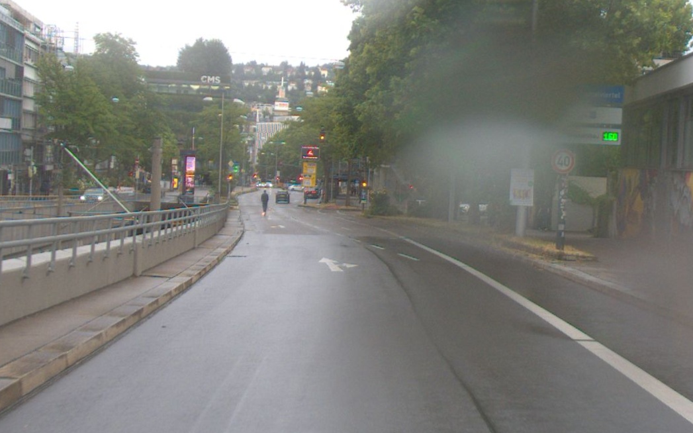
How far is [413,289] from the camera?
17865mm

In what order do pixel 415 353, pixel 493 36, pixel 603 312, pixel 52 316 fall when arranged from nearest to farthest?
pixel 415 353
pixel 52 316
pixel 603 312
pixel 493 36

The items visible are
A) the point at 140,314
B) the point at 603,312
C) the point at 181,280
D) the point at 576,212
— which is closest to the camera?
the point at 140,314

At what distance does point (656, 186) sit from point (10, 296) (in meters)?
31.8

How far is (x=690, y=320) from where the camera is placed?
13.9 metres

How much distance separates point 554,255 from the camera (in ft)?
87.1

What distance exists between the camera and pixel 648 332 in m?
12.9

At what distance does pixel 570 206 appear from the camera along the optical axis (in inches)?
2635

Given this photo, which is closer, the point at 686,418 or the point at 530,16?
the point at 686,418

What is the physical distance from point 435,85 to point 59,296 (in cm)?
2604

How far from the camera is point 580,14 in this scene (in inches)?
1367

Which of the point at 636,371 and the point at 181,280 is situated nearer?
the point at 636,371

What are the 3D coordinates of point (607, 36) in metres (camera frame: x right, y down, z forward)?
(8.53, -5.61, 34.45)

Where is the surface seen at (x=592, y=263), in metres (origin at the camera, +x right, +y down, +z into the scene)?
(5.66, 1.03, 24.36)

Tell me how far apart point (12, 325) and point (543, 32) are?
3197cm

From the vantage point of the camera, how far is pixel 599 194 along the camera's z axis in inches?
2200

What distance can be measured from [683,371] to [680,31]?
1061 inches

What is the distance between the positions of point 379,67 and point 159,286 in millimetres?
24735

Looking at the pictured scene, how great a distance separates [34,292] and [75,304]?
1.36m

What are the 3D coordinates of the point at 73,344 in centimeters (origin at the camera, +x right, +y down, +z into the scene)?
(-248, 111, 988)

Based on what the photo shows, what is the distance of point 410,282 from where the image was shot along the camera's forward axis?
19.4m

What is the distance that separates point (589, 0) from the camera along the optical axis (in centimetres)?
3332

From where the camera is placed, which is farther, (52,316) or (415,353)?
(52,316)
